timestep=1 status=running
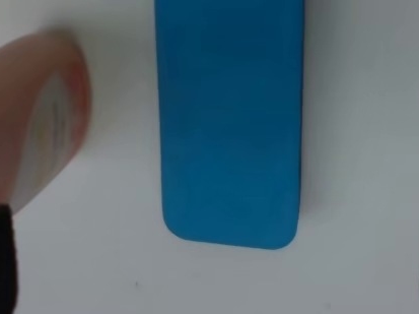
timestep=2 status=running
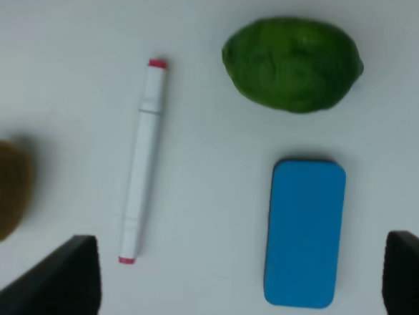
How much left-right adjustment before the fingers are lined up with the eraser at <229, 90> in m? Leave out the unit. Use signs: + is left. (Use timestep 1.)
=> -0.006
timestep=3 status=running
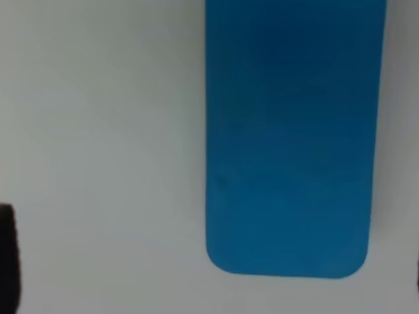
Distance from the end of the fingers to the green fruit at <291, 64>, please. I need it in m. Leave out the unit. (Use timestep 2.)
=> 0.155
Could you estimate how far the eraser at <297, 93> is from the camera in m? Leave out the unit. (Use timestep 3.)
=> 0.176
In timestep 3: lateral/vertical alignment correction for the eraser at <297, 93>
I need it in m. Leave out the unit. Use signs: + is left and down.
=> [-0.023, -0.003]
